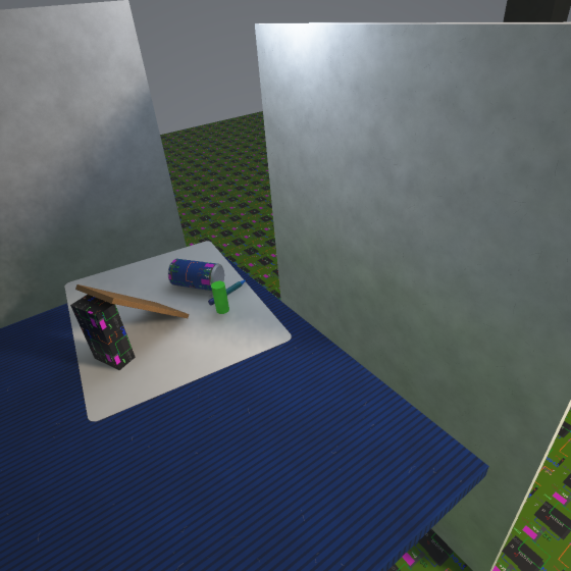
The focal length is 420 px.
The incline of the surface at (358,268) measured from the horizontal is 90°.
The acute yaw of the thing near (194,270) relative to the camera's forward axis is 69°.
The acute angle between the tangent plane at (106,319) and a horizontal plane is 90°.
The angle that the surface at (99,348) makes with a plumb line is 0°.
